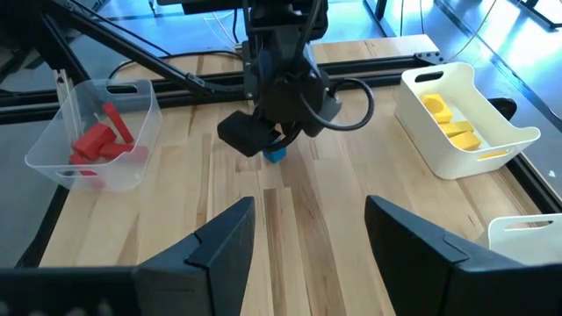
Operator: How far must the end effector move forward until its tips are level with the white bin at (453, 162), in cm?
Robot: 30.1 cm.
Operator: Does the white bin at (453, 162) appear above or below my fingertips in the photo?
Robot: Above.
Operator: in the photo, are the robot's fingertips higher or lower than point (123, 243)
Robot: Higher.
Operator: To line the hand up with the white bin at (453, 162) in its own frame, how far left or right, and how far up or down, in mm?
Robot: 239 mm to the right and 100 mm down.
